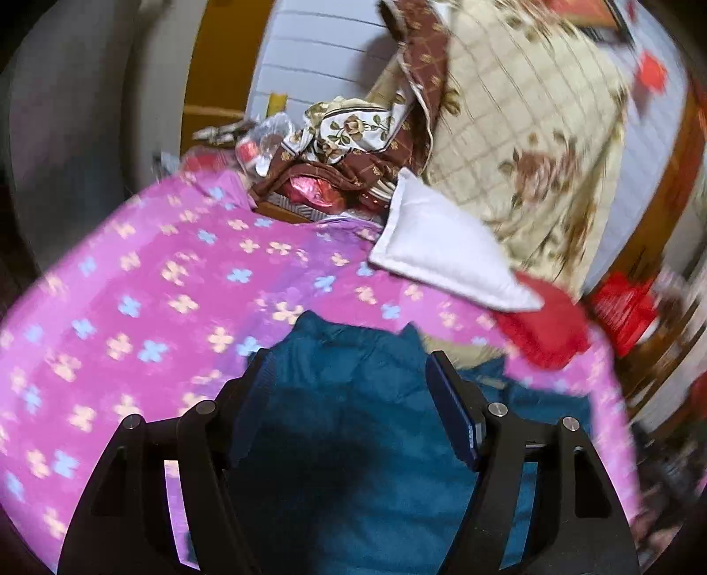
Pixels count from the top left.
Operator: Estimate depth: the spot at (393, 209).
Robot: Approx. 654 millimetres.
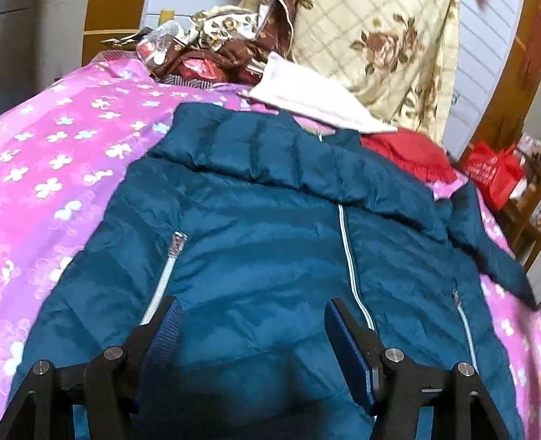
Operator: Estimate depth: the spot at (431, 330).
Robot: Approx. 223 millimetres.
